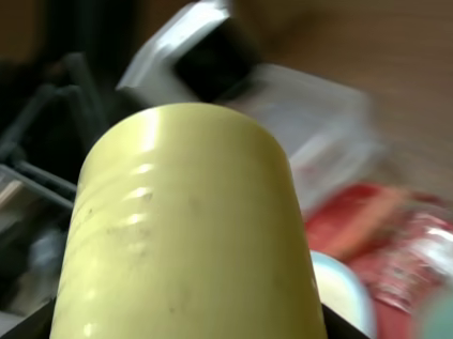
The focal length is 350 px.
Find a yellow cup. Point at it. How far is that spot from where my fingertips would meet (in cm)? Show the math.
Where the fingertips would meet: pixel (184, 318), depth ≈ 9.5 cm
Yellow cup: pixel (190, 308), depth ≈ 6.7 cm
Forward = object depth − fingertip depth = 6.7 − 9.5 = -2.8 cm
Right of the fingertips ≈ 0.1 cm
Down from the fingertips ≈ -1.2 cm
Straight-line distance = √(forward² + right² + down²) = √((-2.8)² + 0.1² + (-1.2)²) = 3.0 cm
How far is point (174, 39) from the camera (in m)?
0.19
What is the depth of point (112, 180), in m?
0.09
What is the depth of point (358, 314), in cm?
38.5
